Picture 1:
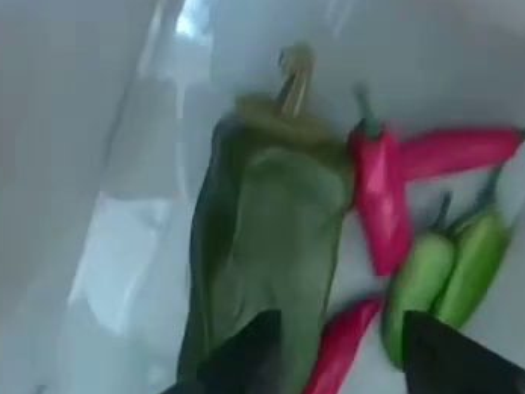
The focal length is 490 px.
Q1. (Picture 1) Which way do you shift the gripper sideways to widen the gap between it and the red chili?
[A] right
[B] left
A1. B

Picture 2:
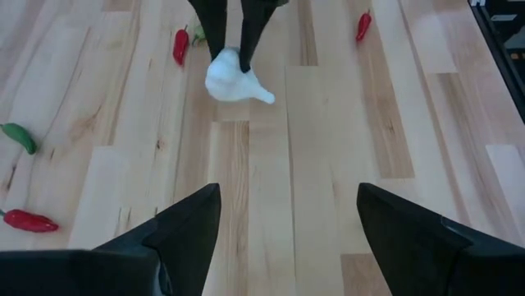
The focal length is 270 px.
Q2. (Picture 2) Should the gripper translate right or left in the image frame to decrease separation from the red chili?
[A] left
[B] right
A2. A

